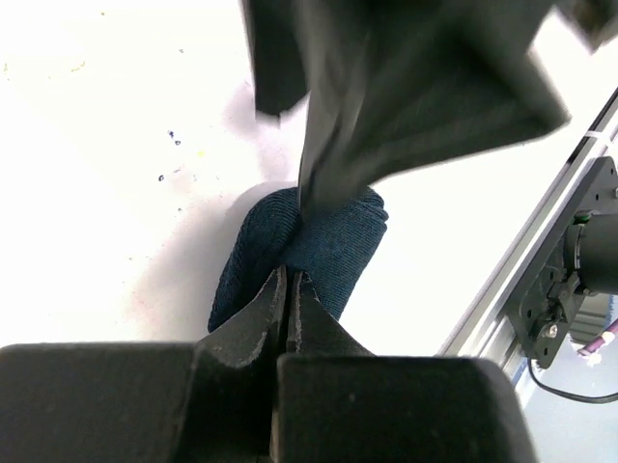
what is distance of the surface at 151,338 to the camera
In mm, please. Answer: Roughly 138mm.
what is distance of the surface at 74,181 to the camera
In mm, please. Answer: Roughly 124mm.
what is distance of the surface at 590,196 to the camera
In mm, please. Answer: Roughly 317mm.
